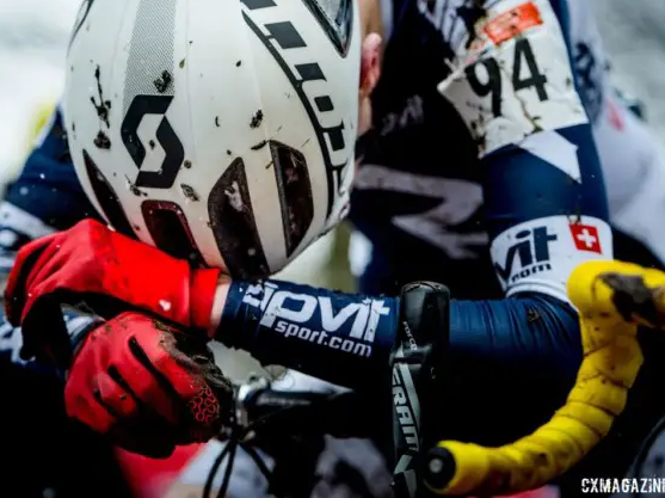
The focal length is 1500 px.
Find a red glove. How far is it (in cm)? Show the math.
Position in the image: (100, 284)
Endpoints: (5, 289), (217, 277)
Span in pixels = sqrt((217 - 5)**2 + (289 - 277)**2) = 212 px
Actual span ~ 13.5 cm
Distance = focal length * actual span / span in pixels = 1500 * 13.5 / 212 = 95.5 cm
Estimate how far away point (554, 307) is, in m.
0.976
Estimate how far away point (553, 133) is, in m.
1.034
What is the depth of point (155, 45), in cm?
93.8
